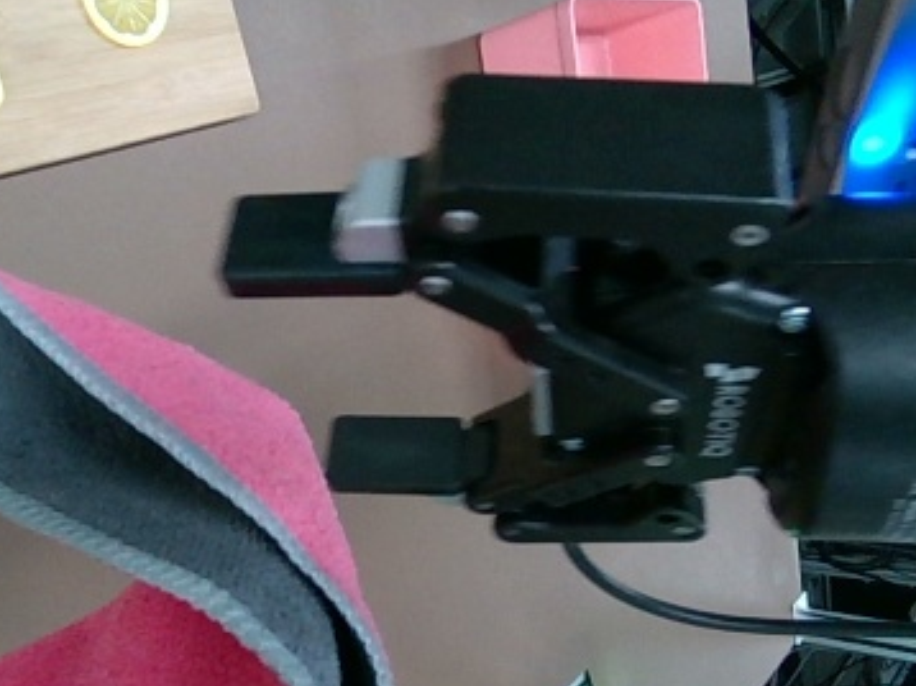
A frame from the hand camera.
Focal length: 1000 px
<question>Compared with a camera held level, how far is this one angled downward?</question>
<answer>38°.</answer>
